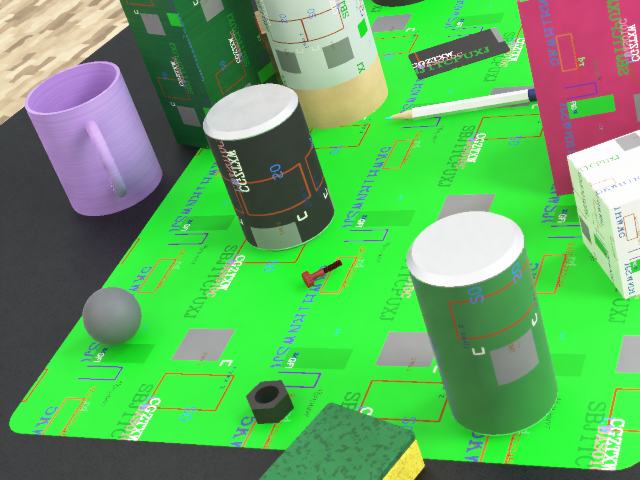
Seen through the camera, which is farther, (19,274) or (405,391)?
(19,274)

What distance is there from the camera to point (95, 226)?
105.2cm

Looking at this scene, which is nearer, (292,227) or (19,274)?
(292,227)

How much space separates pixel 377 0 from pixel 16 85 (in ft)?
8.03

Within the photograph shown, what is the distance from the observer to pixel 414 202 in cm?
94.5

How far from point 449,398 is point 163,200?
41.1cm

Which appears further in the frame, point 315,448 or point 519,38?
point 519,38

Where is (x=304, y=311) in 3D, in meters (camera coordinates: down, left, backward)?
(0.051, 0.011, -0.872)

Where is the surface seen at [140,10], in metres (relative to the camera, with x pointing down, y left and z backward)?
(-0.195, 0.152, -1.040)

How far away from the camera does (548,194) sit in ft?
2.97

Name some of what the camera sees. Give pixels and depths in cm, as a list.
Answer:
- ball [112,316]: 87.5 cm
- pencil [467,105]: 102.6 cm

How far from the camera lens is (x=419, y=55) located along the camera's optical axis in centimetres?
113.7

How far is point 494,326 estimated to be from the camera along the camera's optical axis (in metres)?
0.67

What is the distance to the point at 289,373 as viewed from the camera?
822 mm

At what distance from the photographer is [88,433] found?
830mm

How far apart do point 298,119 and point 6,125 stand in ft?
1.59

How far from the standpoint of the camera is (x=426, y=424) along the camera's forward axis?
747mm

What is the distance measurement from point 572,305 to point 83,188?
45.3 cm
